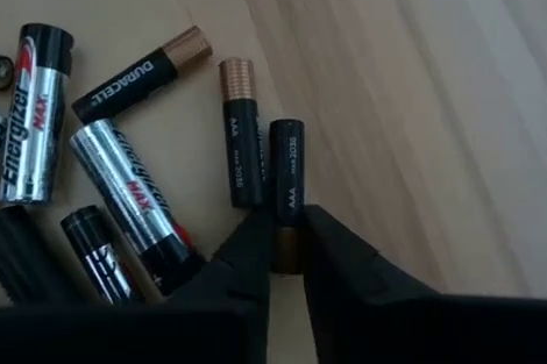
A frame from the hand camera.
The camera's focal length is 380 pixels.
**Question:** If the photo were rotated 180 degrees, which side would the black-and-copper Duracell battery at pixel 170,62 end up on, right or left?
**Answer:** Right

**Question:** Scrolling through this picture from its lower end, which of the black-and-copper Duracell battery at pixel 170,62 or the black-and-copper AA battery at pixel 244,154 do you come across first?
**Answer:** The black-and-copper AA battery

